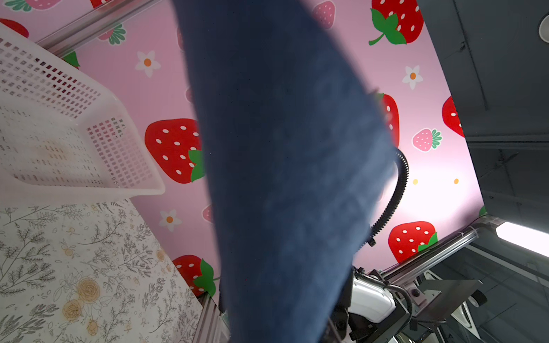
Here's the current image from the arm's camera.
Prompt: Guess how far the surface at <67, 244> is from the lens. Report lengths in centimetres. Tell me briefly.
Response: 40.0 centimetres.

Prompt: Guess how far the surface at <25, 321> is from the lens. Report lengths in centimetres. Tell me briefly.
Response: 29.5 centimetres.

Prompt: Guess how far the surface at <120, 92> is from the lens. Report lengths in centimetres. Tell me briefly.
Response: 65.0 centimetres.

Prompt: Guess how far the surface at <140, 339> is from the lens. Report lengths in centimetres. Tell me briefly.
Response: 42.6 centimetres.

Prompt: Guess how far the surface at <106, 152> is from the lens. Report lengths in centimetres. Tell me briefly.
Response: 57.6 centimetres.

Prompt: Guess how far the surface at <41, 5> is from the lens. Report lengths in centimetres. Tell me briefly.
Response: 52.4 centimetres.

